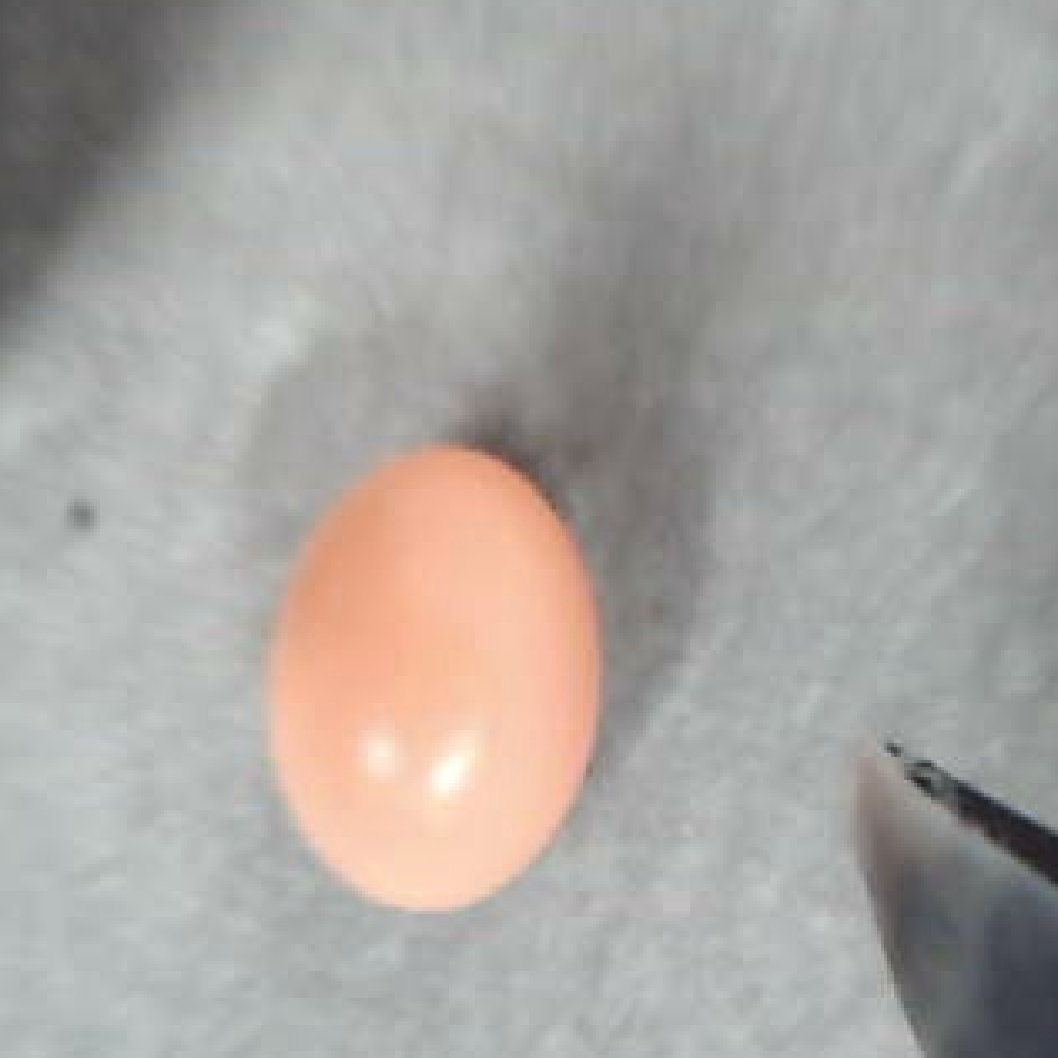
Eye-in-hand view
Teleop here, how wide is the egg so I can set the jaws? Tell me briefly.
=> Close to 4.2 centimeters.
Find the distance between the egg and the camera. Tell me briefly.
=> Its depth is about 18.2 centimeters.
